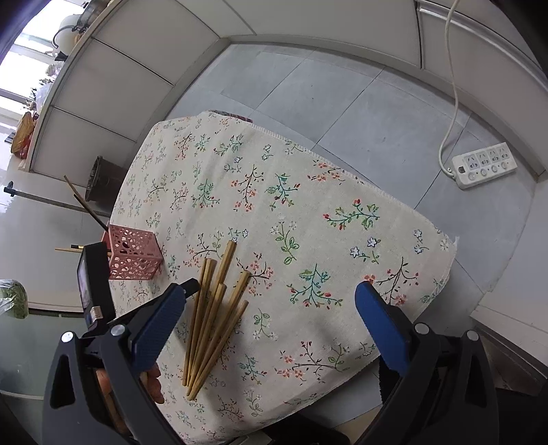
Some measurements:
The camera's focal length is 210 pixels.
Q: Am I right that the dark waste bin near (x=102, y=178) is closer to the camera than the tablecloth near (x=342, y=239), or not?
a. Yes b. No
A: b. No
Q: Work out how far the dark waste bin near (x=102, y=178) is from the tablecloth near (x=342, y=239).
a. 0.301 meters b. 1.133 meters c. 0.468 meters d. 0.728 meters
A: b. 1.133 meters
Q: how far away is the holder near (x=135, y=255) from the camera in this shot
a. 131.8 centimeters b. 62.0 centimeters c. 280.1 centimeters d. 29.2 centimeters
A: d. 29.2 centimeters
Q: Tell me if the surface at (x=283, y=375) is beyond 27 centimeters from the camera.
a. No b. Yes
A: a. No
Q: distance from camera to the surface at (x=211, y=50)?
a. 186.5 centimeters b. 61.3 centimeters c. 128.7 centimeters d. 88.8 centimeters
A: d. 88.8 centimeters
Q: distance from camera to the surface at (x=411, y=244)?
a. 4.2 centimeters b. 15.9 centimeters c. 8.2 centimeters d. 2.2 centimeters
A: b. 15.9 centimeters
